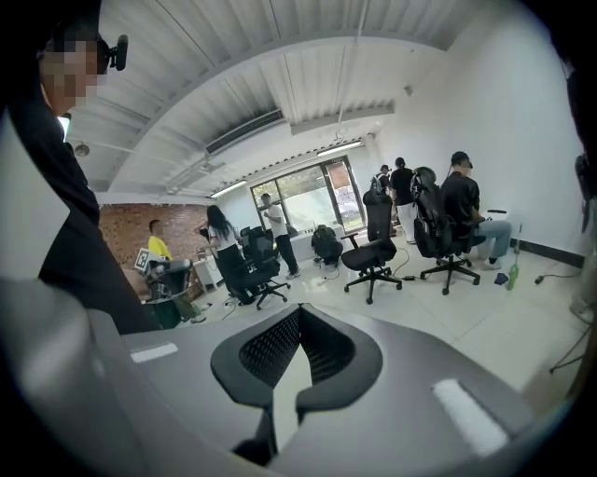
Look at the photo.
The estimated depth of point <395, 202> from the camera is 2.3 m.
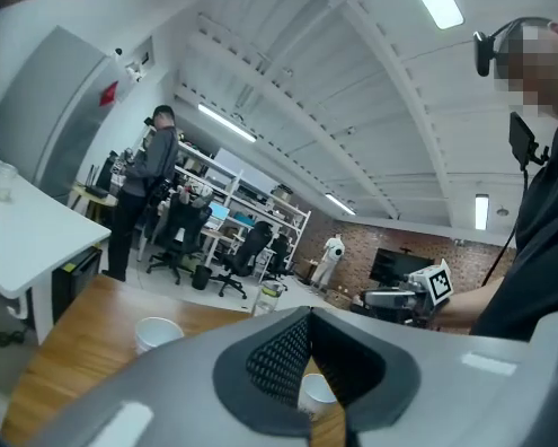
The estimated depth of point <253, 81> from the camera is 1.9 m.
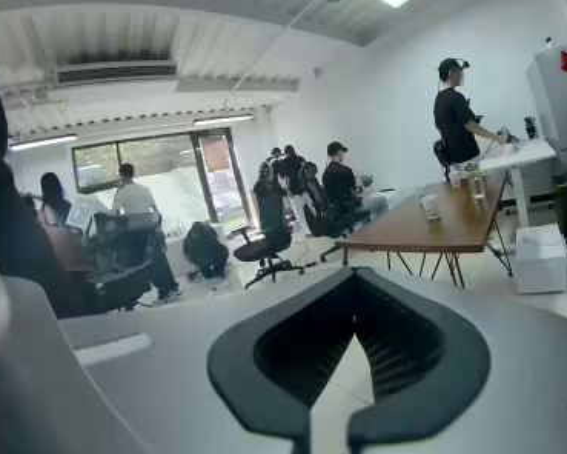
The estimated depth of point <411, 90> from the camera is 2.3 m.
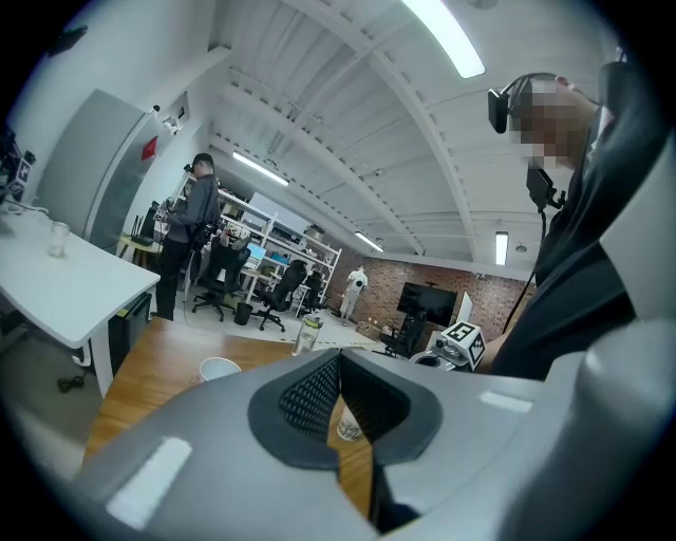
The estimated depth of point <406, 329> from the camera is 3.4 m.
